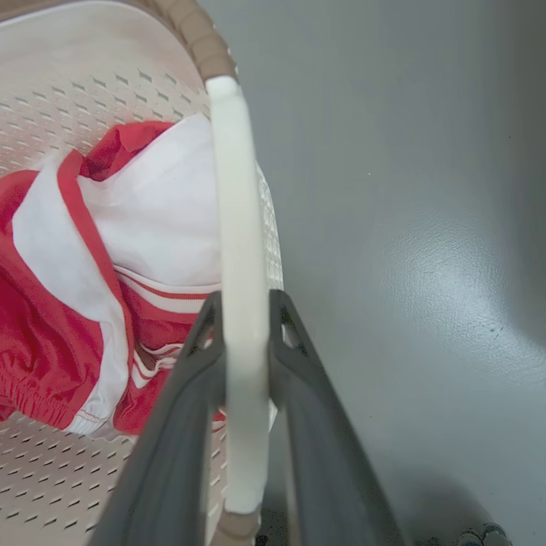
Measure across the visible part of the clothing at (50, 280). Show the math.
True size ~ 14.7 cm
Edges: (43, 167), (60, 428)
Size in pixels = sqrt((60 - 43)**2 + (428 - 167)**2) = 262 px
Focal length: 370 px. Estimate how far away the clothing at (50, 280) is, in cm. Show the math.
Distance from the camera = focal length * true size / size in pixels = 370 * 14.7 / 262 = 20.8 cm
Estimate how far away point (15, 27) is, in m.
0.151
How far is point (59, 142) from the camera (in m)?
0.235
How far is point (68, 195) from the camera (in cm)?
19.3
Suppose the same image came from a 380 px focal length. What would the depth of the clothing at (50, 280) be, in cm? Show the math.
Distance from the camera = focal length * true size / size in pixels = 380 * 14.7 / 262 = 21.3 cm
